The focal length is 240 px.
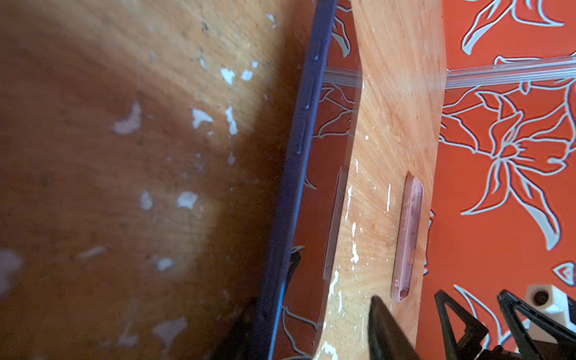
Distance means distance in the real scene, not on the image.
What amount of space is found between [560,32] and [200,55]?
763mm

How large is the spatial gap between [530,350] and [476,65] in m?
0.652

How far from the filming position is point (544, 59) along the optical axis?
51.4 centimetres

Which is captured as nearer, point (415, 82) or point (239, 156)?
point (239, 156)

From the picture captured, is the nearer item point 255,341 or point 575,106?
point 255,341

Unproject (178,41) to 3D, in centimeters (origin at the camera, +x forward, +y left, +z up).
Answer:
(6.7, 2.9, 3.5)

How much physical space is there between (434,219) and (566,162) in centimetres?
29.5

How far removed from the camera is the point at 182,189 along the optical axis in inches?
2.86

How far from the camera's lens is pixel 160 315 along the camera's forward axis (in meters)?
0.071

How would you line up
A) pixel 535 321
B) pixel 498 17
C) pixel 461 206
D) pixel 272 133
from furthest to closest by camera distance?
1. pixel 461 206
2. pixel 498 17
3. pixel 535 321
4. pixel 272 133

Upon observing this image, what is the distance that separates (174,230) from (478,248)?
2.226ft

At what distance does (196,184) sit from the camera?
7.6 centimetres

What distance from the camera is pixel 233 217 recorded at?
8.8 centimetres

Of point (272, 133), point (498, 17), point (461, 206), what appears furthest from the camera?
point (461, 206)

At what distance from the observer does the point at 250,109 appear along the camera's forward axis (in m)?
0.089

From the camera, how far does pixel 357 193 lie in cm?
17.5

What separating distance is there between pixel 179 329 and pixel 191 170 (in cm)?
4.4

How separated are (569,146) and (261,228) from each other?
74.7 cm

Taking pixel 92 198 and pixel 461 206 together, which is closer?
pixel 92 198

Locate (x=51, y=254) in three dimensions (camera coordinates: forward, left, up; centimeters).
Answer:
(5.3, 4.7, -1.4)

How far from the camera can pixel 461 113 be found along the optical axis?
2.036 feet

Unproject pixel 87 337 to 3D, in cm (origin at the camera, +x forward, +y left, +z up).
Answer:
(5.9, 4.4, -3.3)

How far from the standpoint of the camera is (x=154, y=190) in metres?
0.067
